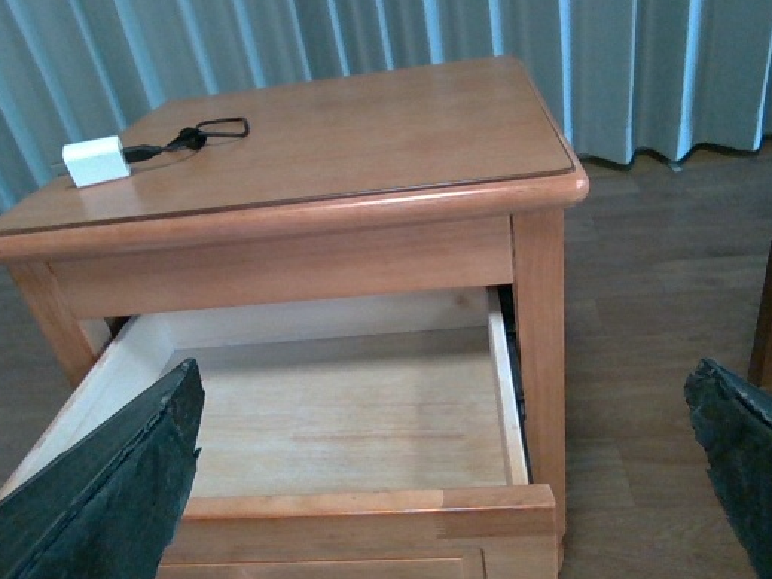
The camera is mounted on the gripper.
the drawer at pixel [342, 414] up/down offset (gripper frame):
0.32 m down.
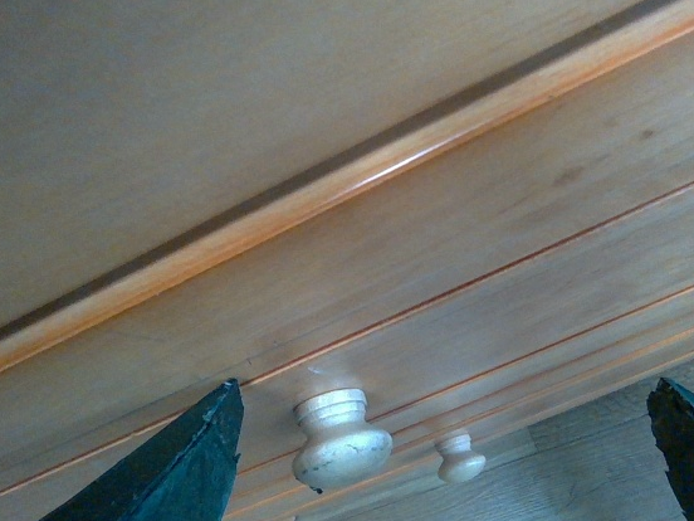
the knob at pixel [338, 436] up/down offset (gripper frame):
0.02 m down.
